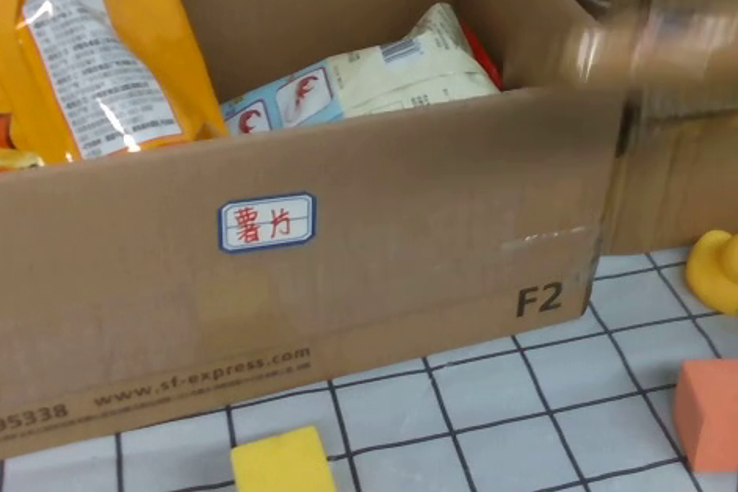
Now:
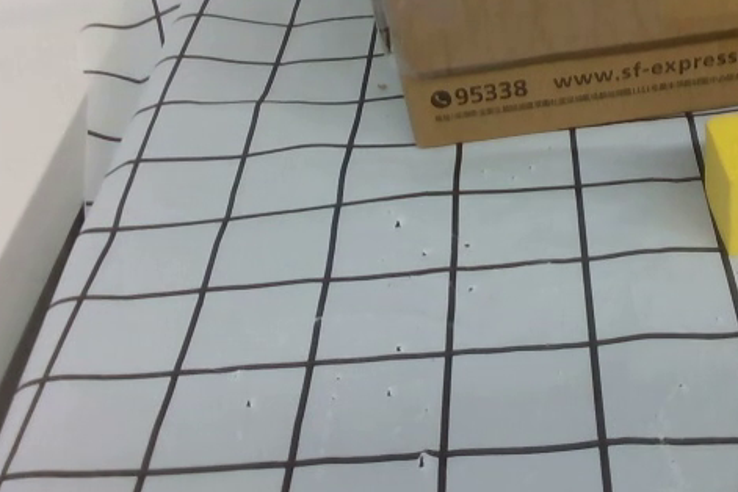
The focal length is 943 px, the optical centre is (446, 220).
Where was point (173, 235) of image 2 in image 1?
out of view
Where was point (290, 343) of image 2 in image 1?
out of view
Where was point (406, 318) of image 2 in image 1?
out of view
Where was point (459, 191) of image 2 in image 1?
out of view
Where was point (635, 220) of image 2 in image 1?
out of view
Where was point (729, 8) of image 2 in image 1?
[250, 332]
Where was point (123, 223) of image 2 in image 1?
out of view
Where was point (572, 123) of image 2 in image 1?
[117, 428]
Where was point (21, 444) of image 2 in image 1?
out of view
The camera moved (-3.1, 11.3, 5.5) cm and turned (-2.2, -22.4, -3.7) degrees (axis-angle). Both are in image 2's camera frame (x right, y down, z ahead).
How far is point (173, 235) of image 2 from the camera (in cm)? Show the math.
Same point in image 1: out of view, so can't triangulate
Depth by eye ≈ 39.1 cm
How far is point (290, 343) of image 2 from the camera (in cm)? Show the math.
Same point in image 1: out of view, so can't triangulate
Depth by eye ≈ 33.6 cm
